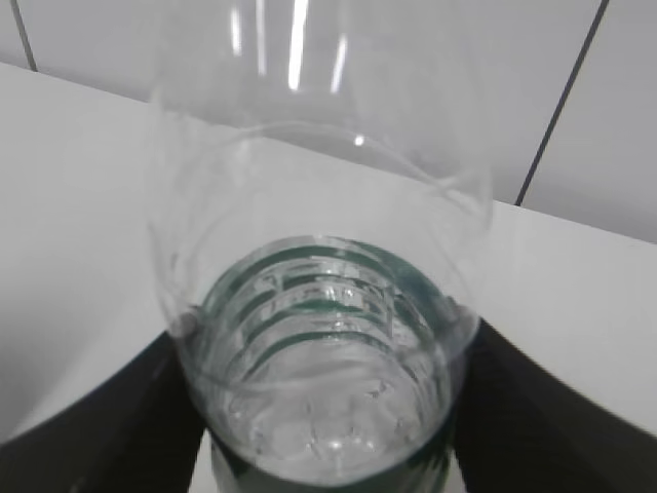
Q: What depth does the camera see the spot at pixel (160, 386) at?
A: 3.3in.
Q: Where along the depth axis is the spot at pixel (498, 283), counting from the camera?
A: 11.3in.
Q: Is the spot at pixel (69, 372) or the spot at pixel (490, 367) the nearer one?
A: The spot at pixel (490, 367).
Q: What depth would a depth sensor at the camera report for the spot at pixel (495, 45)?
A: 11.8in.
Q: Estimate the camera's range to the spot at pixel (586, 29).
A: 11.0in.
